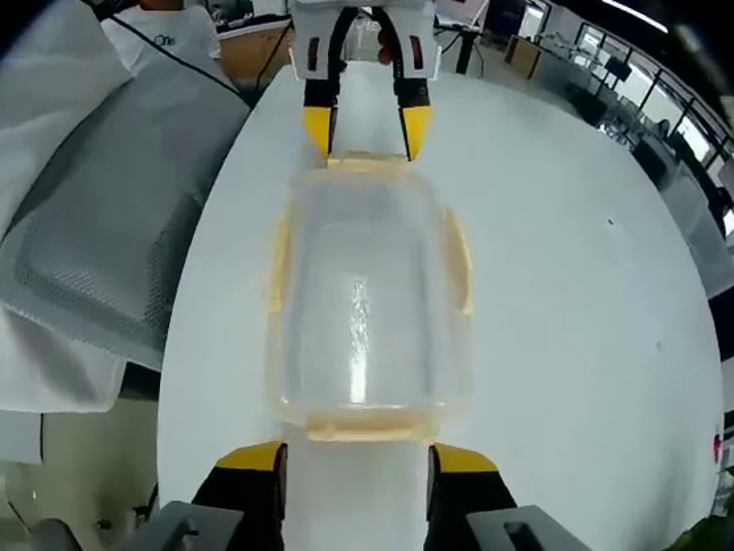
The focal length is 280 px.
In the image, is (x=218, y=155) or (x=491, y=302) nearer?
(x=491, y=302)

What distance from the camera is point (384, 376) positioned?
0.20 meters

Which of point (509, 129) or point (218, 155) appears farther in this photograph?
point (509, 129)

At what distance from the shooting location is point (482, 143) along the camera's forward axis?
0.37 m

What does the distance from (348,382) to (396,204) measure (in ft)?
0.59

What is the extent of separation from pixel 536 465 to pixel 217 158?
1.680 feet

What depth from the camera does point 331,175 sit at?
29.9 centimetres

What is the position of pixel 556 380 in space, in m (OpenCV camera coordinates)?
(0.177, 0.090, 0.201)

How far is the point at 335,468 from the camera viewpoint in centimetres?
16.1

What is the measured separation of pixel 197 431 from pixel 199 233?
193 mm

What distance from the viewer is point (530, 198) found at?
31.6cm

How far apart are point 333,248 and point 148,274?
0.626 ft

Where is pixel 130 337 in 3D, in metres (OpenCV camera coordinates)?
(-0.202, 0.046, 0.170)

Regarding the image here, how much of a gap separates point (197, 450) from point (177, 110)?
406 millimetres

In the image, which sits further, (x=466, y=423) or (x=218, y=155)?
(x=218, y=155)

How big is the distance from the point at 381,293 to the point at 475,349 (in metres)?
0.09

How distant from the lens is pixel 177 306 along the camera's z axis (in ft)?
0.69

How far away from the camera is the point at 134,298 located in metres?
0.19

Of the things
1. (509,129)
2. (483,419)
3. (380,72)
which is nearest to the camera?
(483,419)

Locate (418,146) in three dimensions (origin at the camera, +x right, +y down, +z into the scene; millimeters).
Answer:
(40, -100, 196)

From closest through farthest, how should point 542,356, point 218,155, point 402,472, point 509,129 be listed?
point 402,472 < point 542,356 < point 218,155 < point 509,129

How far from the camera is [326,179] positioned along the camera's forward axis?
29.5cm

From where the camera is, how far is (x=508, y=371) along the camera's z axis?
8.02 inches
